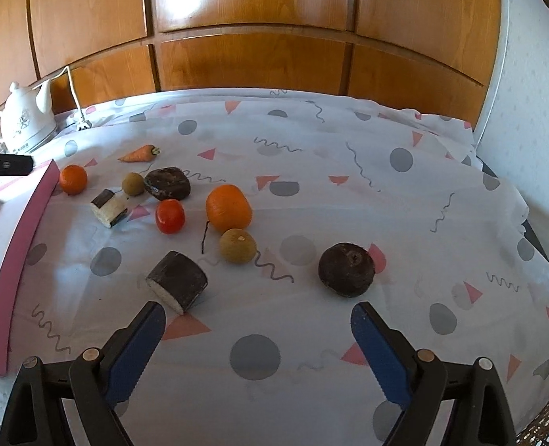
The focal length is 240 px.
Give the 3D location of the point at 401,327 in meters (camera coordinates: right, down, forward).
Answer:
(0.094, 0.075, 0.150)

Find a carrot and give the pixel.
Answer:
(138, 154)

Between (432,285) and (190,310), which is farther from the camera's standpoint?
(432,285)

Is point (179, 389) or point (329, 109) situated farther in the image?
point (329, 109)

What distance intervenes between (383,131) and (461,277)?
0.809ft

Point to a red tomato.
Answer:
(170, 216)

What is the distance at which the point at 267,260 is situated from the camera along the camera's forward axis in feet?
0.62

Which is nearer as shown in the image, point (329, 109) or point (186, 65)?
point (329, 109)

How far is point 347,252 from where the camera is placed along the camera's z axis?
17.2cm

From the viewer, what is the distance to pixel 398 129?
0.34m

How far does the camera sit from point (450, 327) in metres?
0.15

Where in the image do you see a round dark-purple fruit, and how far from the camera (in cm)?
(346, 270), 16.0 cm

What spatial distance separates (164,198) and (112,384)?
0.614 feet

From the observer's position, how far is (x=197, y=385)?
0.377 ft

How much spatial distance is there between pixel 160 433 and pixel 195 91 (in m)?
0.51

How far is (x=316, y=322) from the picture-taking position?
15.2cm

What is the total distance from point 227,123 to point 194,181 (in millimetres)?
134

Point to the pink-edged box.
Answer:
(20, 257)

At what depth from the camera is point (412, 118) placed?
0.39m

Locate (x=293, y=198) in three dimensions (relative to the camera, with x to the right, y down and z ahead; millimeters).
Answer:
(19, -24, 240)

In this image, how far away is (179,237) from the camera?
196mm
